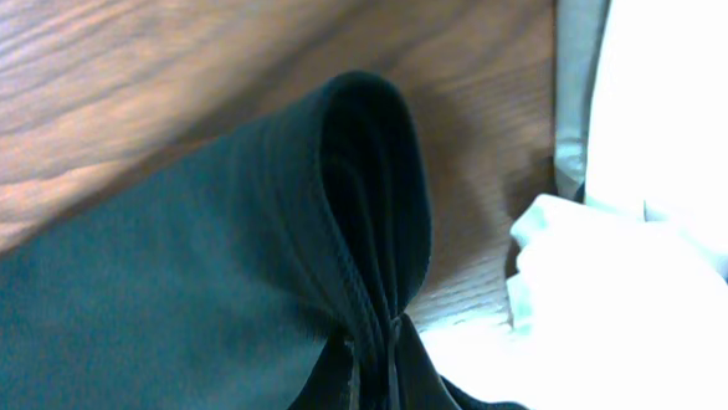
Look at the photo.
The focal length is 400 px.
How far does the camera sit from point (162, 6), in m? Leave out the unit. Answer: 0.180
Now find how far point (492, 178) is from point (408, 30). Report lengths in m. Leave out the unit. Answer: 0.071
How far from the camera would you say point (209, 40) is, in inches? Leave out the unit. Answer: 7.1
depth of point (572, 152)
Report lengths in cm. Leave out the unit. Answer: 15.4
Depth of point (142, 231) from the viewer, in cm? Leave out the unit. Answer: 20.2
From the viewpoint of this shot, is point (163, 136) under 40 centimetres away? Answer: Yes.
